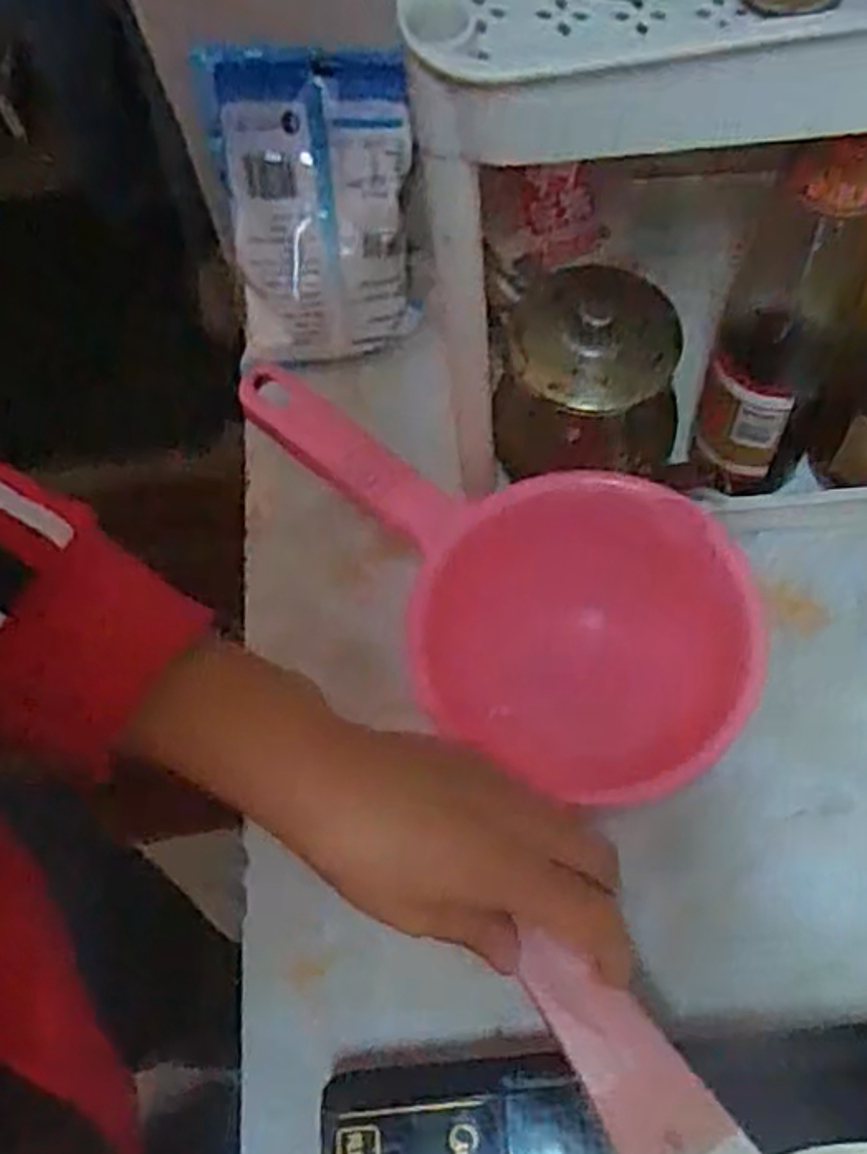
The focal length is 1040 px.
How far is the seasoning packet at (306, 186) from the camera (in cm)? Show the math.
Edges: (296, 48), (343, 360)
Actual size: about 17.3 cm
Size in pixels = sqrt((343 - 296)^2 + (360 - 48)^2) = 316 px
Depth = focal length * actual size / size in pixels = 1040 * 17.3 / 316 = 56.9 cm
